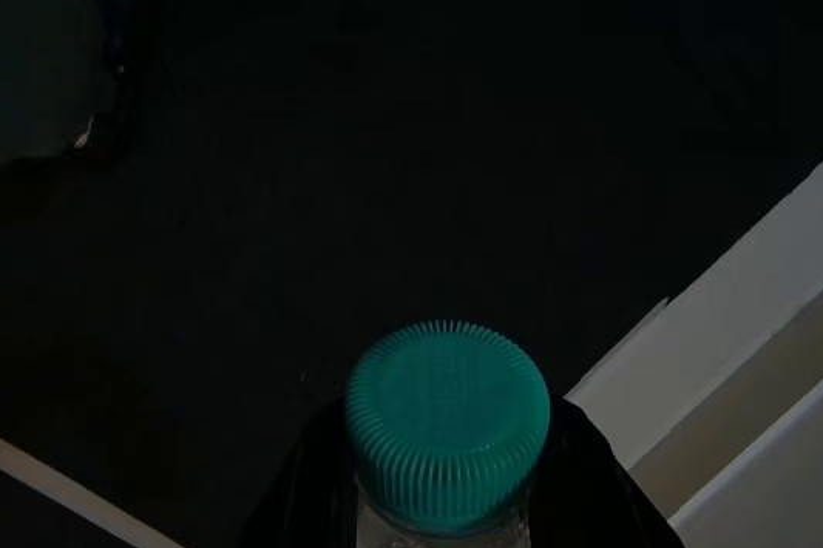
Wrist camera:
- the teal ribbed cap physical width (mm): 27
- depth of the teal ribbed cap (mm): 84
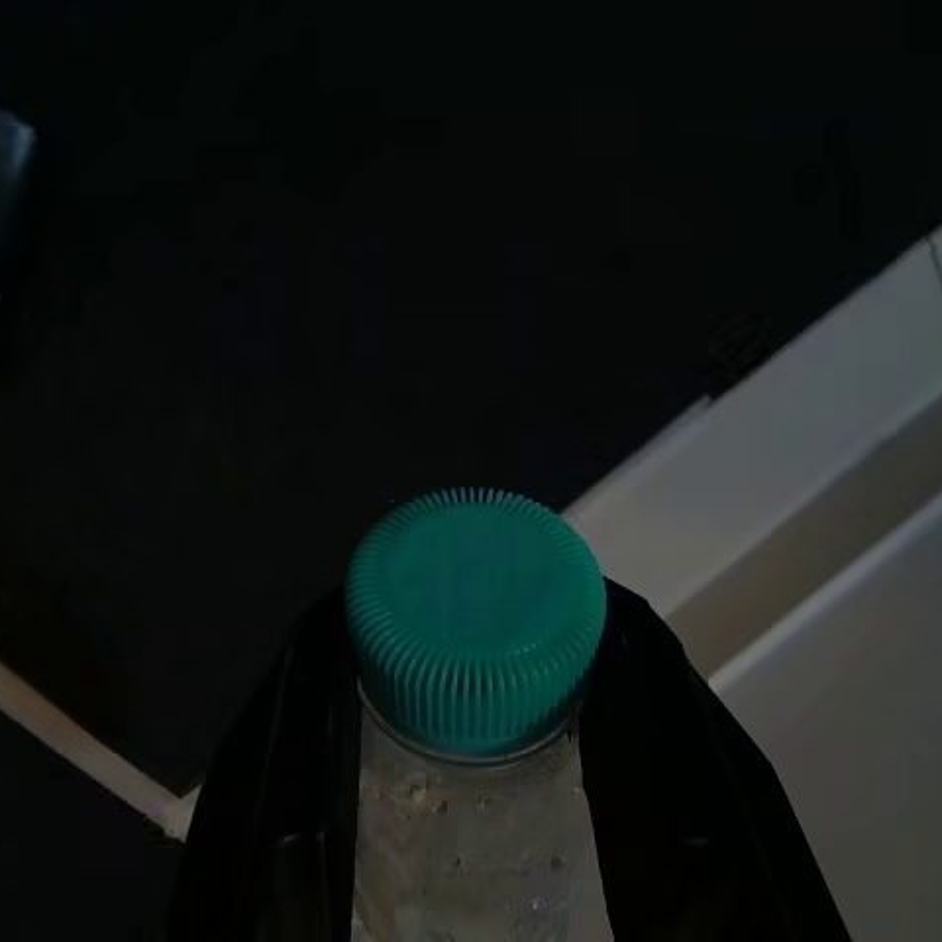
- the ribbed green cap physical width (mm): 27
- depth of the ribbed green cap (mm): 86
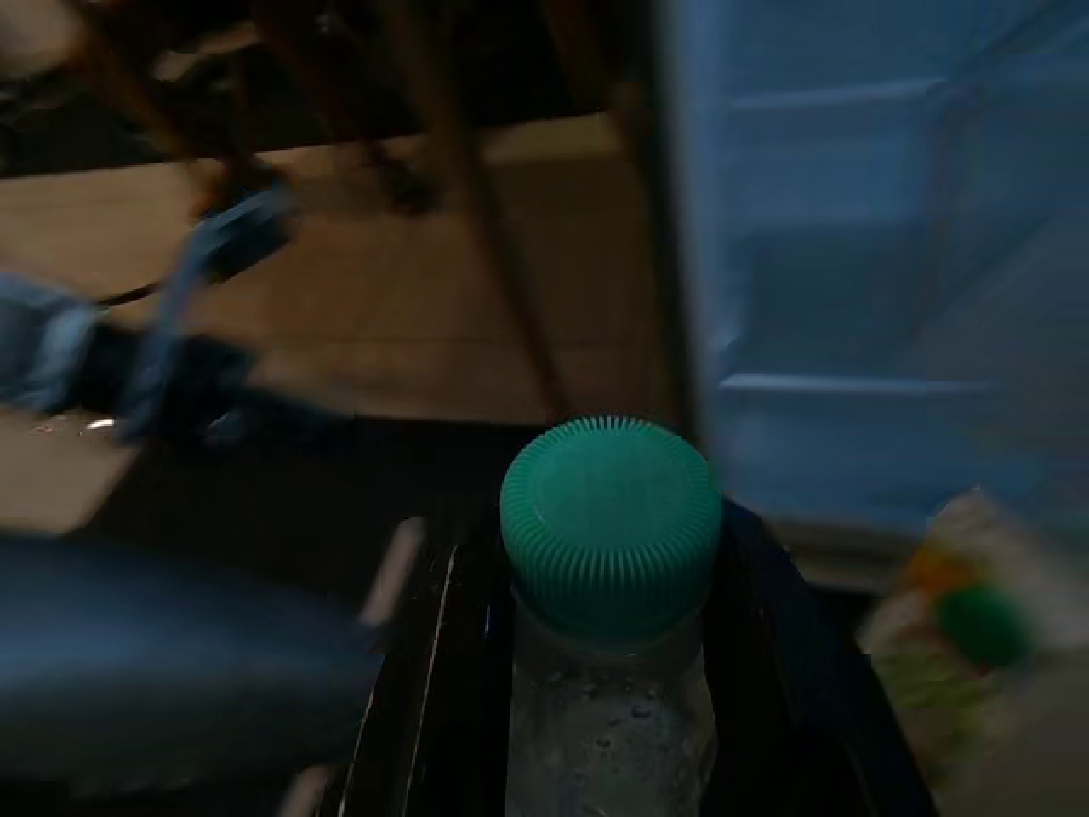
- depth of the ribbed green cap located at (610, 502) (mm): 81
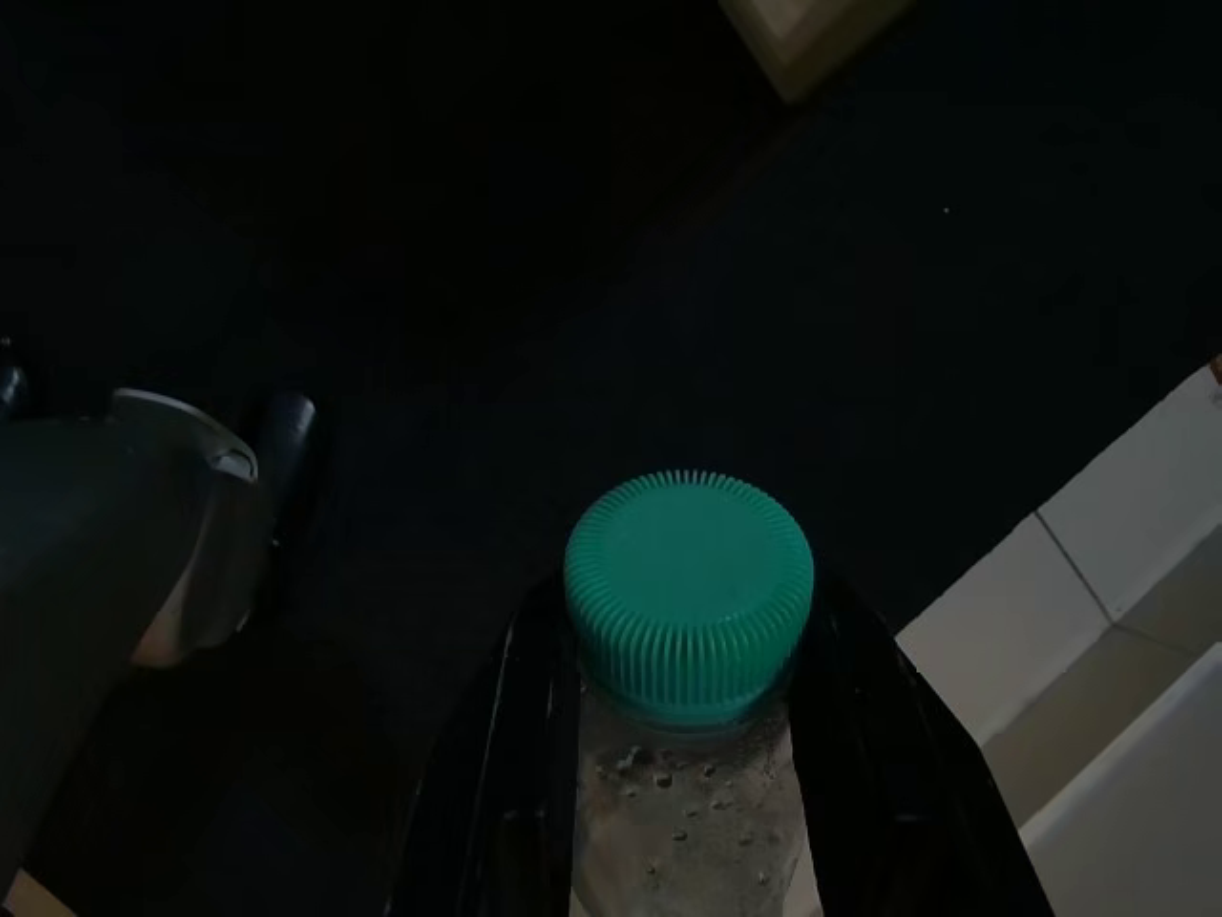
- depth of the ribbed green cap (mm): 83
